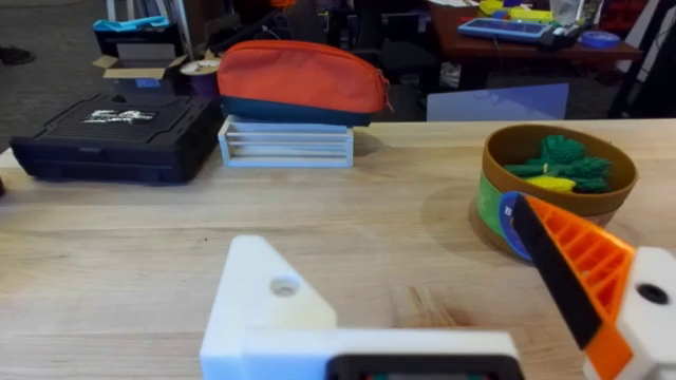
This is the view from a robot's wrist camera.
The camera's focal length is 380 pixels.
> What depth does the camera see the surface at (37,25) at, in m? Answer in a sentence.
As far as I can tell, the surface at (37,25) is 4.557 m from the camera.
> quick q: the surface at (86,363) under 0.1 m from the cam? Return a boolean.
False
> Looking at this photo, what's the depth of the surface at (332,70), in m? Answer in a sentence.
Looking through the camera, the surface at (332,70) is about 0.515 m away.
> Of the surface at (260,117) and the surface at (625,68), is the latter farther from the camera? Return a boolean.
True
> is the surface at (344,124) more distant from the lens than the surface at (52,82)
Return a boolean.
False
